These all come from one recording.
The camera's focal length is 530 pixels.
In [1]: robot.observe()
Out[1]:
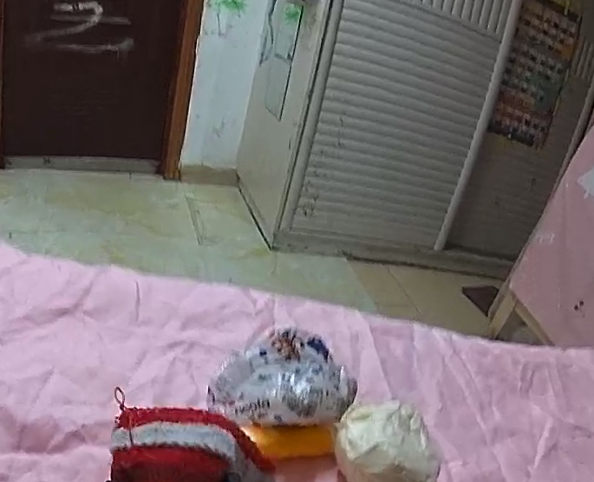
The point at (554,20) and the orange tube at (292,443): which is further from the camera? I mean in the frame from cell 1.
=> the point at (554,20)
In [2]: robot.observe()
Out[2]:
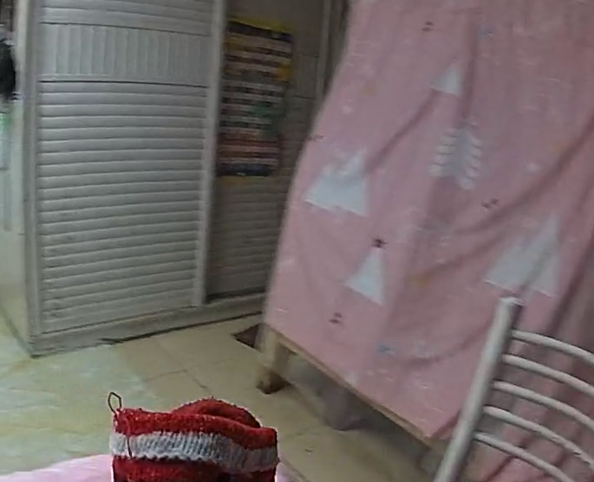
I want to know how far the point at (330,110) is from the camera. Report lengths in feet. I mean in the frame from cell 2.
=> 5 feet
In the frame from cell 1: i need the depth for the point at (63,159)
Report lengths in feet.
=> 7 feet
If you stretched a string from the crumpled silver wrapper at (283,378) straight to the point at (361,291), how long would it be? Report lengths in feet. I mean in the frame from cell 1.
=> 6 feet
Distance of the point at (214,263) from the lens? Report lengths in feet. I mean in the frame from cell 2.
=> 8 feet
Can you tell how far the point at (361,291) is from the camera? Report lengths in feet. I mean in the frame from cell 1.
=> 6 feet
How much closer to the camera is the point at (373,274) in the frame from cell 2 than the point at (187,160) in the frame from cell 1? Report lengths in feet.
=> 3 feet
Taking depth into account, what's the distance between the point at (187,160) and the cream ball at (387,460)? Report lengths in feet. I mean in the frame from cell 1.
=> 8 feet
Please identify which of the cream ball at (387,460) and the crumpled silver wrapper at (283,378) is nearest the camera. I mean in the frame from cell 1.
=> the cream ball
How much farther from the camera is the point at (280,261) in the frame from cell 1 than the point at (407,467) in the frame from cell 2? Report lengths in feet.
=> 2 feet
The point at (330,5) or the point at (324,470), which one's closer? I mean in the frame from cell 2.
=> the point at (324,470)
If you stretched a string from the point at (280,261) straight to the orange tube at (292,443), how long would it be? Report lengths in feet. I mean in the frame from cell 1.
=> 6 feet
